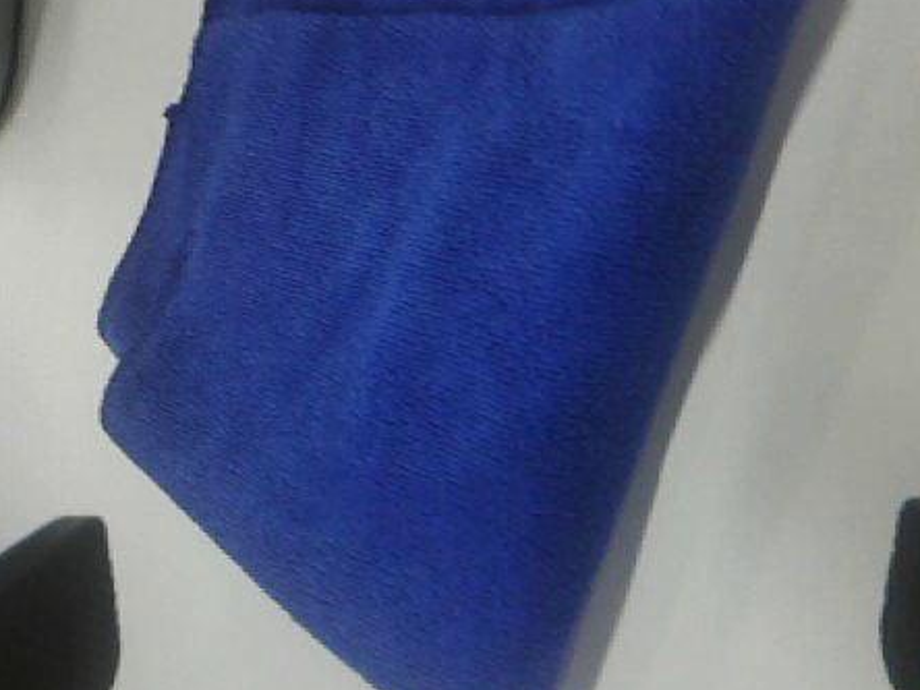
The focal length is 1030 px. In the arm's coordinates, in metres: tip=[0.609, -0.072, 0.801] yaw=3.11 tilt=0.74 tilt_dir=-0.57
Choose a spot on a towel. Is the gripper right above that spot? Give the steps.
Towel: pixel (446, 185)
Going straight down, the gripper lands at: (717, 503)
Error right in the picture ≈ -0.056 m
Error up in the picture ≈ 0.055 m
Picture right, in the arm's axes = (cos(yaw), sin(yaw)) = (cos(3.11), sin(3.11)) = (-1.000, 0.032)
Picture up, in the arm's axes = (-sin(yaw), cos(yaw)) = (-0.032, -1.000)
Move = error right * picture right + error up * picture up = -0.056 * (-1.000, 0.032) + 0.055 * (-0.032, -1.000) = (0.054, -0.057) m
New position = tip + move = (0.609, -0.072) + (0.054, -0.057) = (0.663, -0.129) m
Distance to move = sqrt(0.054^2 + (-0.057)^2) = 0.079 m
Lined up (within 0.02 m)? 0.079 >= 0.02, so no
